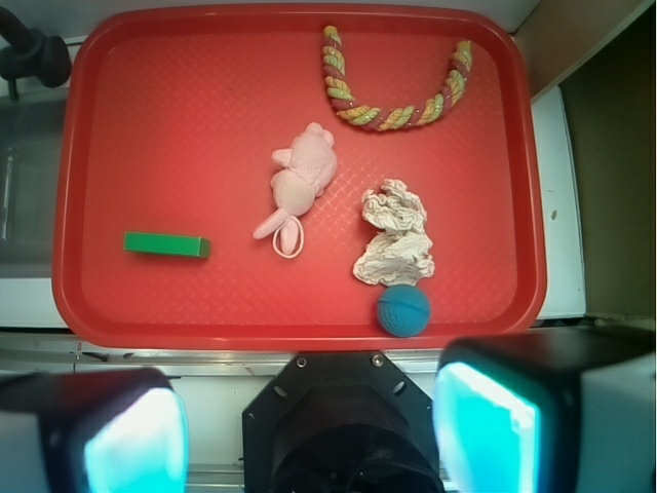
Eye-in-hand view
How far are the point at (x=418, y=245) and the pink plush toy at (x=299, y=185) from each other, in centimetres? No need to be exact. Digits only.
11

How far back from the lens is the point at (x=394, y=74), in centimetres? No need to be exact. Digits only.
29

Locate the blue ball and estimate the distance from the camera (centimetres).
(x=402, y=311), 27 cm

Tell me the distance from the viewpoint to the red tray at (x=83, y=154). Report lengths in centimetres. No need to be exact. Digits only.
28

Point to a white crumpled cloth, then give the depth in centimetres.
(x=395, y=236), 27 cm

